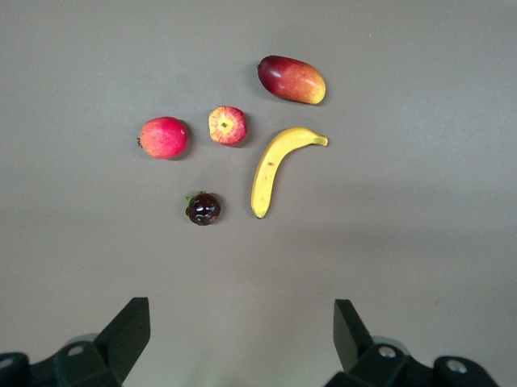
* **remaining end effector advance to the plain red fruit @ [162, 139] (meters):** 0.377
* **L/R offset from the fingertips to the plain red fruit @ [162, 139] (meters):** 0.157 left
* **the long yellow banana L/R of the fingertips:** right
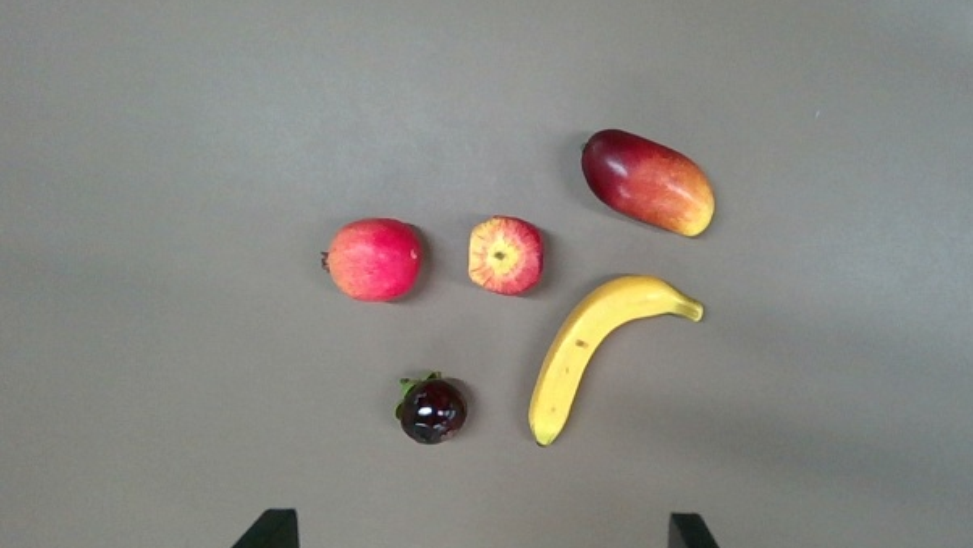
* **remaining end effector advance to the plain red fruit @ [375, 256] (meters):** 0.370
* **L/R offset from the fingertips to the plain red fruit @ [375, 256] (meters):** 0.114 left
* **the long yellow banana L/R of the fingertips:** right
